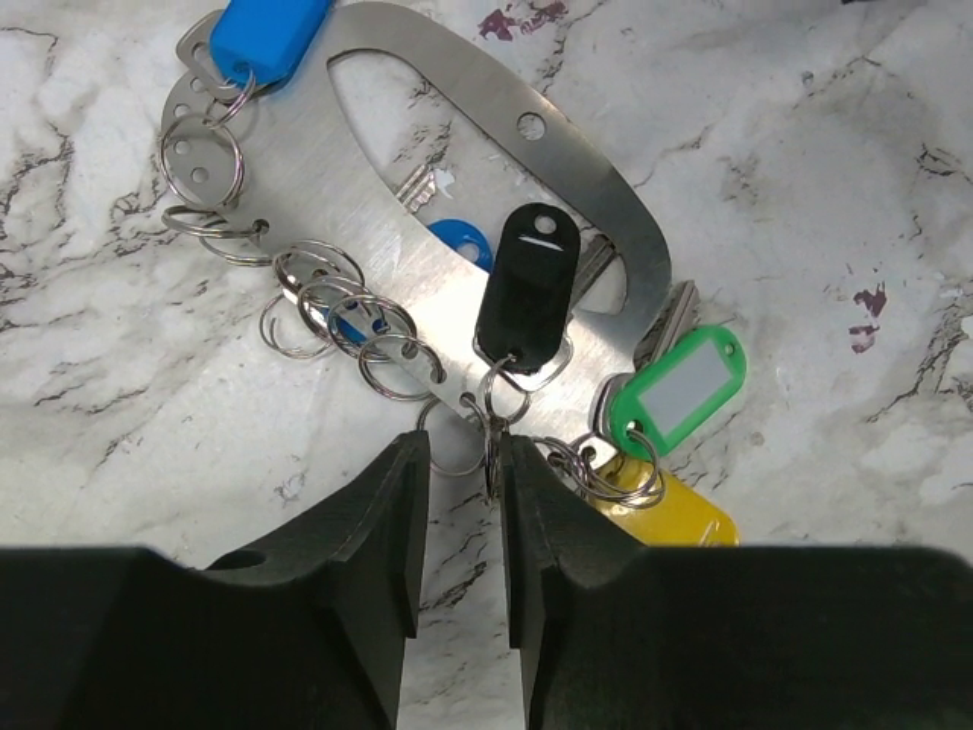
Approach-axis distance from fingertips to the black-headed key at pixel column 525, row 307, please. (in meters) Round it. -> 0.03
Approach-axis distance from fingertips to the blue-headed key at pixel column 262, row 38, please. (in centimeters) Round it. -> 8
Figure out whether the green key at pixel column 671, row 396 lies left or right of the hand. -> right
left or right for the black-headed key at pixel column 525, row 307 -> right
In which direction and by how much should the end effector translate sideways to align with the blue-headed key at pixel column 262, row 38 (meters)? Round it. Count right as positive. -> -0.05
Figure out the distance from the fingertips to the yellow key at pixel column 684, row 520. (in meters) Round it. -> 0.07
